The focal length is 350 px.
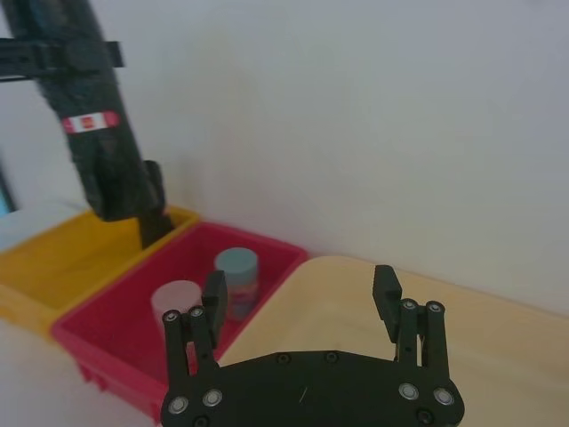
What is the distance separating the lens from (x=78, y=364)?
0.336 m

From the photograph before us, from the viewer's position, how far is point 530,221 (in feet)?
1.052

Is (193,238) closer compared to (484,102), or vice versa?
(484,102)

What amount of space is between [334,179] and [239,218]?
0.534 ft

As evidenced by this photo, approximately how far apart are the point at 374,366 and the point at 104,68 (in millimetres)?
236

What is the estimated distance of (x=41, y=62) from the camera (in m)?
0.205

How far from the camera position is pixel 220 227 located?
0.508 m

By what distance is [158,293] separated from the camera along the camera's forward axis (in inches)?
14.27

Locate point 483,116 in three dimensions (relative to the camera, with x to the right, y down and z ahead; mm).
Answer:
(172, -85, 302)

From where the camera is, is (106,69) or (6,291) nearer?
(106,69)

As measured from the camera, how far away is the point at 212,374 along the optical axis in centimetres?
11.0

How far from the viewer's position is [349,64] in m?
0.343

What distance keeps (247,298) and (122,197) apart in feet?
0.691

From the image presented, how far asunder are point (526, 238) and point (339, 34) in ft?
0.869

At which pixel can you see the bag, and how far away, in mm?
(97, 132), 236 mm

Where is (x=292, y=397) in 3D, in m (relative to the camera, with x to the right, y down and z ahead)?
(0.002, 0.053, 0.100)

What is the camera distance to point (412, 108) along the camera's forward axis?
0.330 metres

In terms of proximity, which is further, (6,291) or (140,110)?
(140,110)
